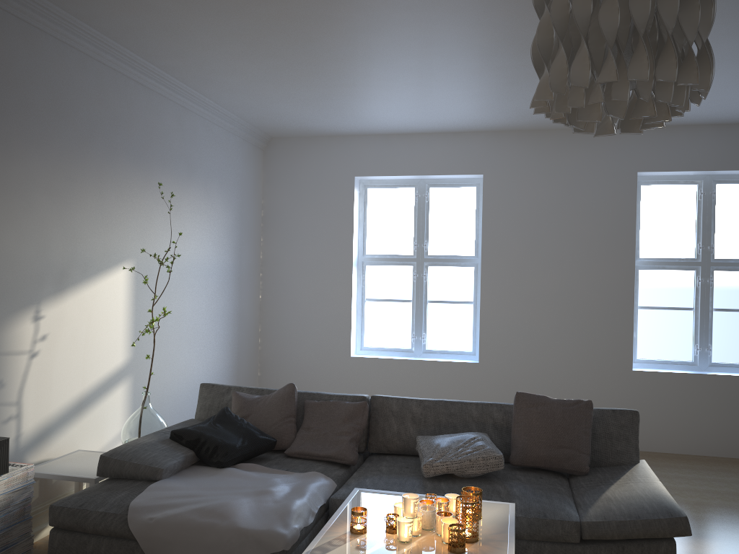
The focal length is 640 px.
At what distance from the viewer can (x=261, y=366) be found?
20.6ft

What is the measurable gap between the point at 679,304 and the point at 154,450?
4612 millimetres

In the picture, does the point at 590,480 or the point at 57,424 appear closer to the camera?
the point at 590,480

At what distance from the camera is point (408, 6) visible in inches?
127

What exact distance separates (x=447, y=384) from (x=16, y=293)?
3.74 meters

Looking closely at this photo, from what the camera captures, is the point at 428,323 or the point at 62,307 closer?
the point at 62,307

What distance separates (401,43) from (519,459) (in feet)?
7.92

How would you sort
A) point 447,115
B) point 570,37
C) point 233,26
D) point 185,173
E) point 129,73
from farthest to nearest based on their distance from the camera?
point 447,115 > point 185,173 > point 129,73 > point 233,26 > point 570,37

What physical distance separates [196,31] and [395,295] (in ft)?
10.8

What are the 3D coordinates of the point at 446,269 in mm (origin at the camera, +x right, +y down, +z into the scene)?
(736, -170, 6130)

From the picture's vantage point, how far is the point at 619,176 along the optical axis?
5.54 metres

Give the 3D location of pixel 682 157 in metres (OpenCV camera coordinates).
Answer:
(2.66, -1.10, 5.43)

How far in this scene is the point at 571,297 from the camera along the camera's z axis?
5.63m

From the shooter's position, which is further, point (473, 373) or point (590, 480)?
point (473, 373)

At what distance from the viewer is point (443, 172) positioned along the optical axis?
5884mm

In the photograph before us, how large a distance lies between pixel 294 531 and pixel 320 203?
4040 mm

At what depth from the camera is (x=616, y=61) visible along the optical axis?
1.27m

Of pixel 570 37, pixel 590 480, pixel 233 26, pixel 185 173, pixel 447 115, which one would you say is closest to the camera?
pixel 570 37

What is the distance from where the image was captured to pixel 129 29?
3.61 m

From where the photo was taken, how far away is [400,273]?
20.4ft

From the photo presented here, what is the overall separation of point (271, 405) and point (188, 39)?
7.15ft

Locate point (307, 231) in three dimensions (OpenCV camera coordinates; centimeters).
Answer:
(-60, -54, 617)

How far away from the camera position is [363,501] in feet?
8.50
